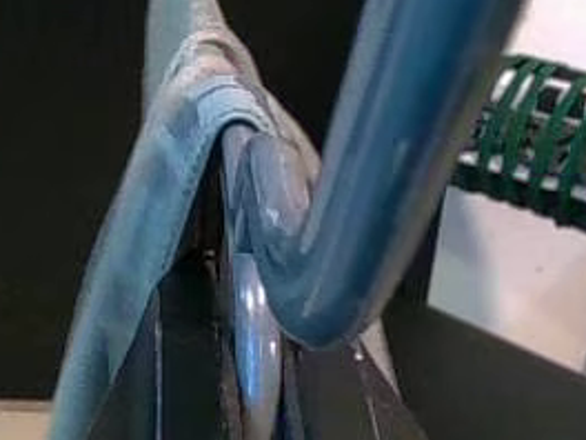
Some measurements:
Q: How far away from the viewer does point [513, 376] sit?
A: 97.2 cm or so.
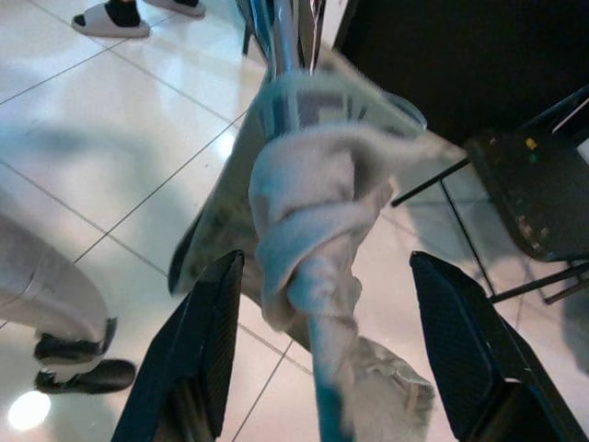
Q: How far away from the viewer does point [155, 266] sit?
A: 84.7 cm or so.
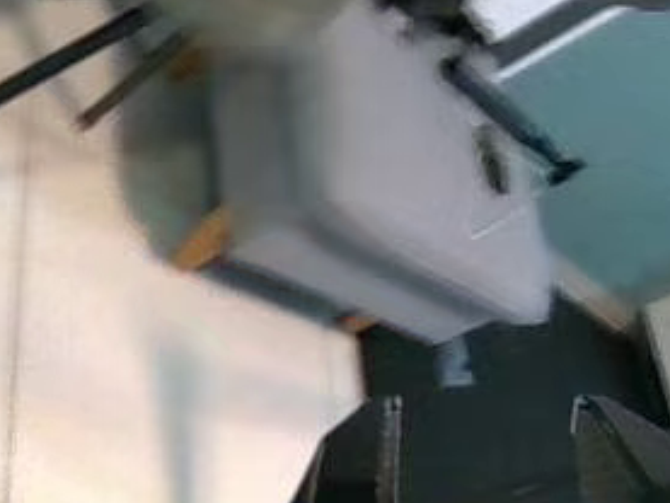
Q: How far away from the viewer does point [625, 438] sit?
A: 9.6 cm or so.
